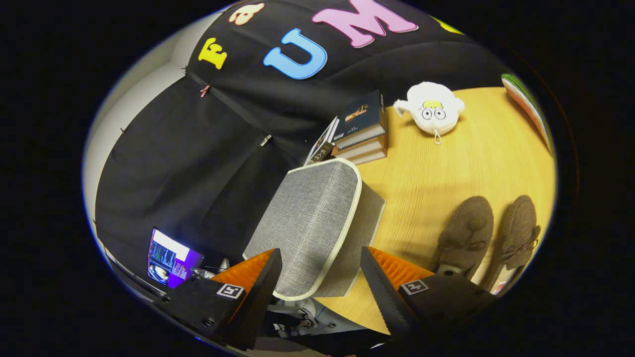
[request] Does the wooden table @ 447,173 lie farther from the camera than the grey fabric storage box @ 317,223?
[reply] Yes
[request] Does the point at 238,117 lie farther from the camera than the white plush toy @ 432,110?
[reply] Yes
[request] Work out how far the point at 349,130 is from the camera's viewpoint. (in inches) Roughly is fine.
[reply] That's 17 in.
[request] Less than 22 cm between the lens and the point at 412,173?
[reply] No
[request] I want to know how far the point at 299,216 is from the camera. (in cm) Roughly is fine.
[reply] Maybe 25 cm.
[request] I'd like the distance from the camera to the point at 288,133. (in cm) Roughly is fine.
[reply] Looks like 111 cm.
